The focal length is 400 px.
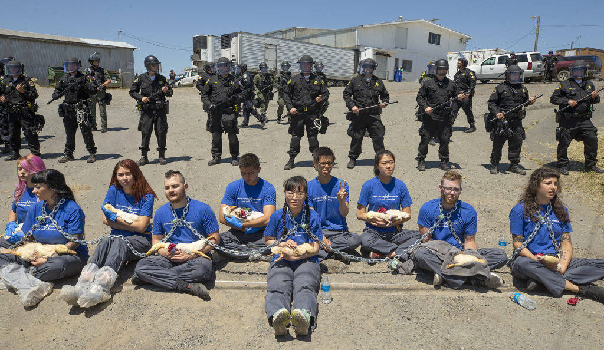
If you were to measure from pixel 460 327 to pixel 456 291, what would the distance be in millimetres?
599

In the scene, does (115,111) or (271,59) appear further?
(271,59)

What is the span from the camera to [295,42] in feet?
90.3

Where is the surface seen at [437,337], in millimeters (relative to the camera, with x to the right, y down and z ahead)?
(1064, 1276, 3158)

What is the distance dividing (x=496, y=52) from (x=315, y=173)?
89.3ft

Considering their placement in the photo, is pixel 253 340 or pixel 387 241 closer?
pixel 253 340

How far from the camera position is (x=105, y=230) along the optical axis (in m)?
5.70

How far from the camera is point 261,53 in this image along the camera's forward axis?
83.9 feet

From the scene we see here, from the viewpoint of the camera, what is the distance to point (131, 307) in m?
3.65

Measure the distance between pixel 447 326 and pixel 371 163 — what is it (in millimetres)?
6106

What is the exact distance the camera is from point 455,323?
11.0 ft

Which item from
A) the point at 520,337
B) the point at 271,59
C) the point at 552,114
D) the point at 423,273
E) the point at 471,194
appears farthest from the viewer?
the point at 271,59

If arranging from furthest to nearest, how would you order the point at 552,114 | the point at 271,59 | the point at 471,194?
the point at 271,59
the point at 552,114
the point at 471,194

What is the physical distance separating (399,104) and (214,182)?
40.4ft

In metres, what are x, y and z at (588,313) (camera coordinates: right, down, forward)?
(2.44, 1.18, 3.44)

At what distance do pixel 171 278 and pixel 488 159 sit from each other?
827 centimetres

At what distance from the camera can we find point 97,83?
946 centimetres

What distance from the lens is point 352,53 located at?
32.6 metres

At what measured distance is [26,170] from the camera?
171 inches

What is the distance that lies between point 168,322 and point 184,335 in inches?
10.3

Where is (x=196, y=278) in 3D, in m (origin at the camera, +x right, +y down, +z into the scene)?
(-1.00, 0.99, 3.85)

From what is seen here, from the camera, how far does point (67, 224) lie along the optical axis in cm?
410

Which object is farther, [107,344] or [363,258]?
[363,258]
